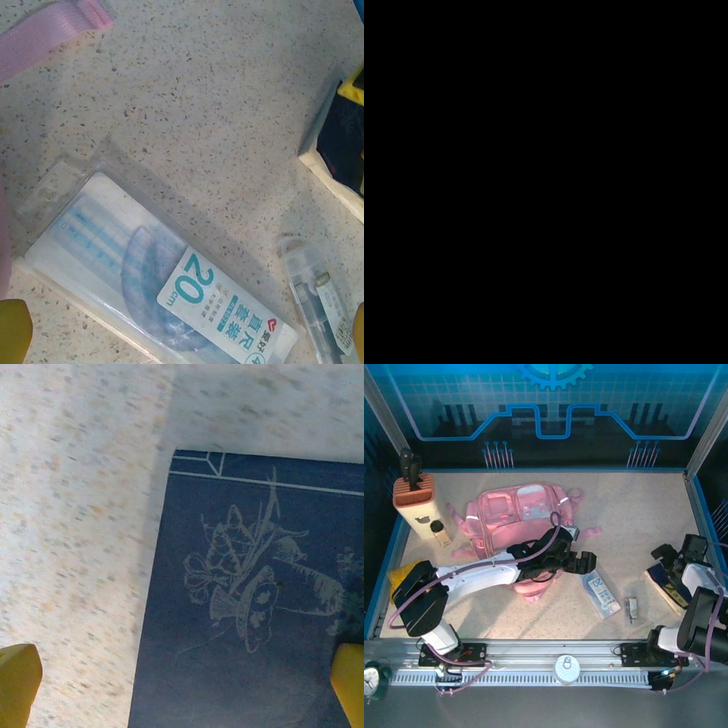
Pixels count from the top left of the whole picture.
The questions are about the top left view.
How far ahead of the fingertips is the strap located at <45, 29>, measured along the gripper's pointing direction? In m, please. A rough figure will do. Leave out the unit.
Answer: 0.19
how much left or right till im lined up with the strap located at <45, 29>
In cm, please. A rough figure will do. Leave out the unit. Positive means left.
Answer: 11
